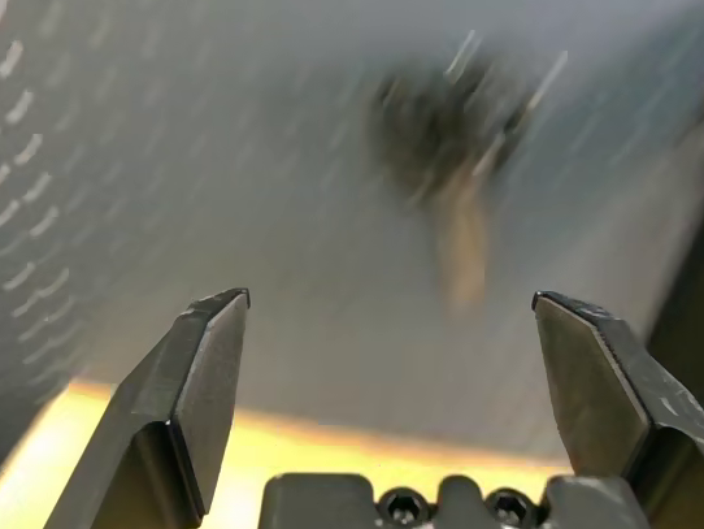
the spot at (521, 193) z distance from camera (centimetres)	27.9
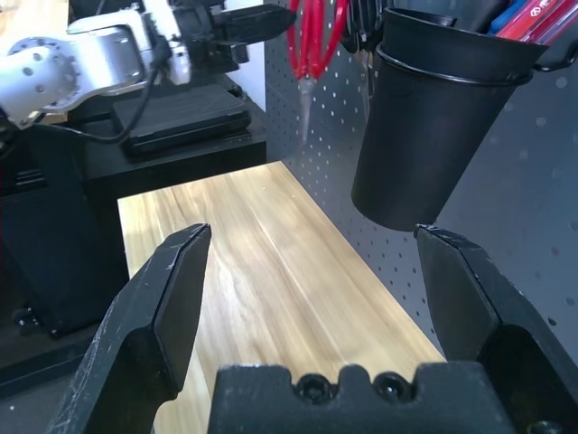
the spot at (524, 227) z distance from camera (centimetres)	25.7
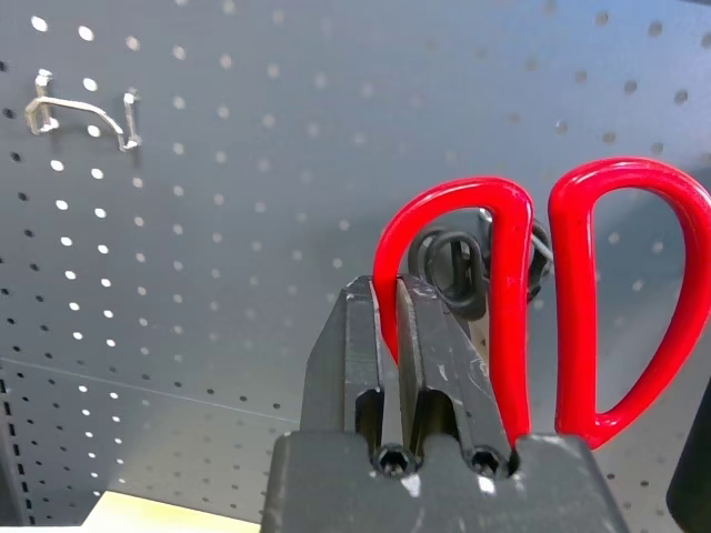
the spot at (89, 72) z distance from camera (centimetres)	23.0
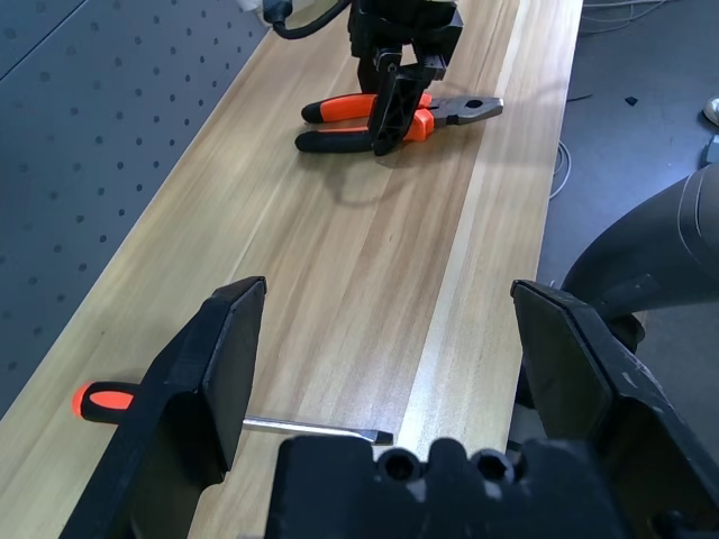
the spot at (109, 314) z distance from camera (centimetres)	29.9
